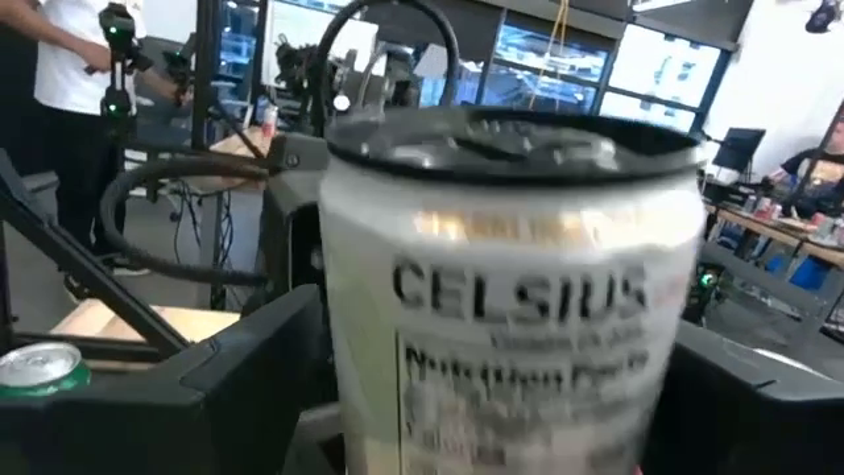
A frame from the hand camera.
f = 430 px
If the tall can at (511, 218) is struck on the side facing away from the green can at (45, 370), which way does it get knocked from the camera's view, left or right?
left
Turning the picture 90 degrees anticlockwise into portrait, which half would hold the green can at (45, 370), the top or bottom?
bottom
